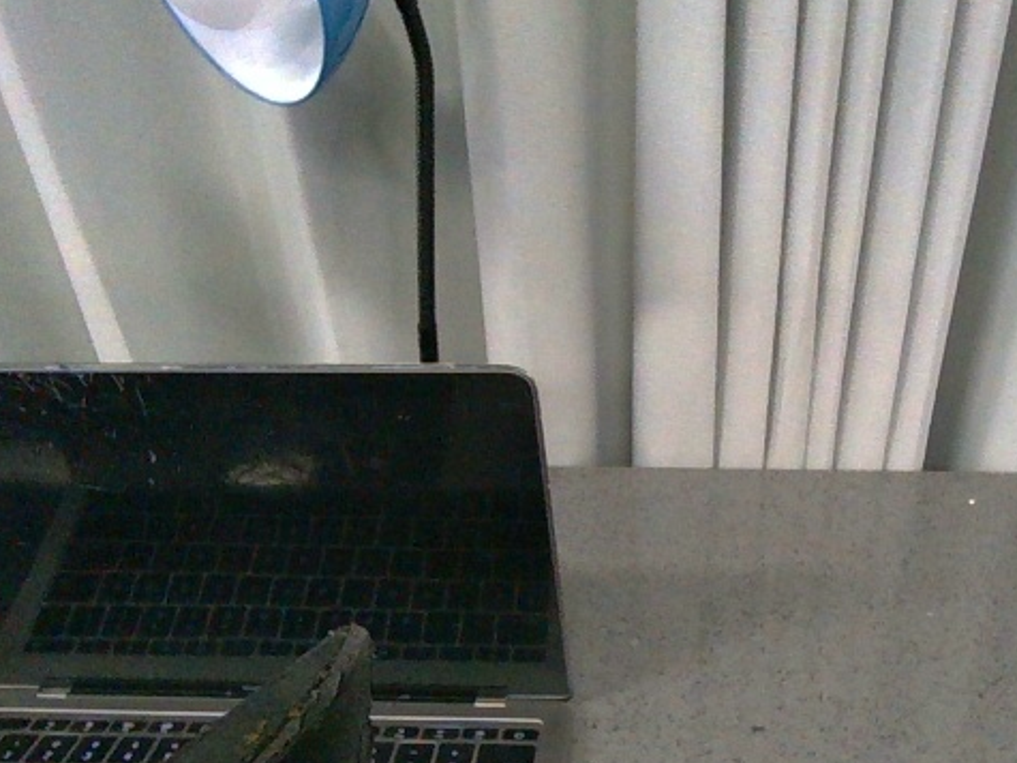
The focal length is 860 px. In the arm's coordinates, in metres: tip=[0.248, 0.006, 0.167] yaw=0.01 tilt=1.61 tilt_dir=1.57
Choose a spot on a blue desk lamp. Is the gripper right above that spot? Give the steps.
Blue desk lamp: at (272, 3)
Spot straight below the gripper: below the image
Gap right in the image ~ -0.160 m
Gap up in the image ~ 0.330 m
Image right, in the arm's axes = (cos(yaw), sin(yaw)) = (cos(0.01), sin(0.01)) = (1.000, 0.010)
Image up, in the arm's axes = (-sin(yaw), cos(yaw)) = (-0.010, 1.000)
Move = gap right * image right + gap up * image up = -0.160 * (1.000, 0.010) + 0.330 * (-0.010, 1.000) = (-0.163, 0.328) m
Goal = tip + move = (0.248, 0.006) + (-0.163, 0.328) = (0.085, 0.334) m
Length of the move = sqrt((-0.163)**2 + 0.328**2) = 0.366 m
Lined up (within 0.02 m)? 0.366 >= 0.02, so no
